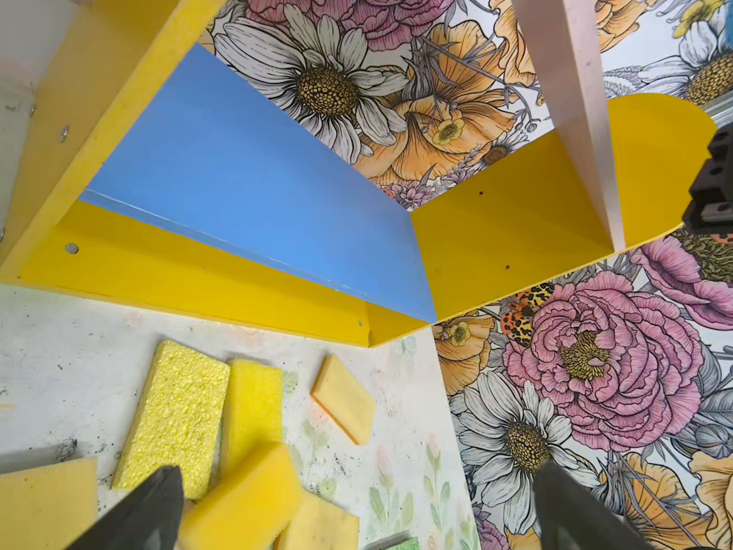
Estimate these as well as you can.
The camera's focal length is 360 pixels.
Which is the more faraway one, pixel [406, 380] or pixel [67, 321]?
Pixel [406, 380].
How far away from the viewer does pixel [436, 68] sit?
Approximately 60.5 cm.
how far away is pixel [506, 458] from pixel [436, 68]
Approximately 77.1 cm.
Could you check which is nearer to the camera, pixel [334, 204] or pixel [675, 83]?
Pixel [334, 204].
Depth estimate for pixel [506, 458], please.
Approximately 82.3 cm.
